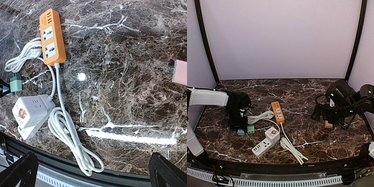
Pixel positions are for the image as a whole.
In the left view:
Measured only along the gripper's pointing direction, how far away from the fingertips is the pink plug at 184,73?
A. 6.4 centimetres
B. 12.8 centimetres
B
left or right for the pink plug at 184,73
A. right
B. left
A
